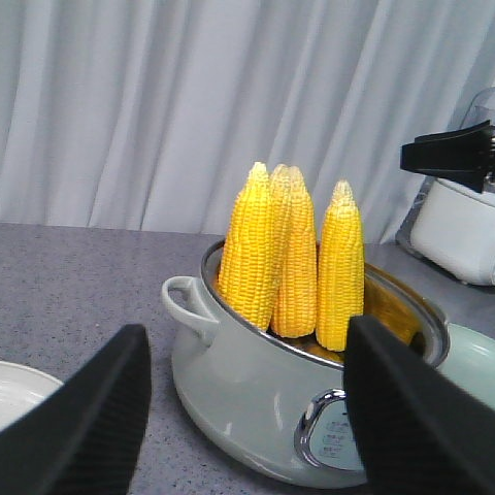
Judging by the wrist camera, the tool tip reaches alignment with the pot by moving down.
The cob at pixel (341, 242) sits 427 mm from the gripper's fingertips.
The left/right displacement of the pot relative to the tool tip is 18 mm right.
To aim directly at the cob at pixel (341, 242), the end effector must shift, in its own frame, down.
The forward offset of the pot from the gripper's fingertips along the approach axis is 219 mm.
